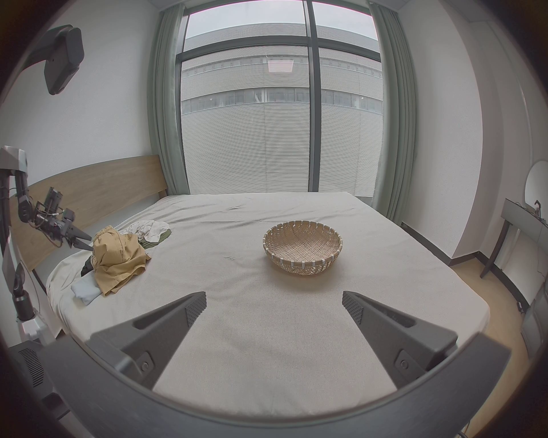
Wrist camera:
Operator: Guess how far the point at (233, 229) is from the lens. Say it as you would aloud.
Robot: twenty-nine inches
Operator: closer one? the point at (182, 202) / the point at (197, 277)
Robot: the point at (197, 277)
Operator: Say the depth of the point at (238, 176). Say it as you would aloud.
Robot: fifty-eight inches
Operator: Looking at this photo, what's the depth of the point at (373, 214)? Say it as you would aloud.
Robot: thirty-four inches
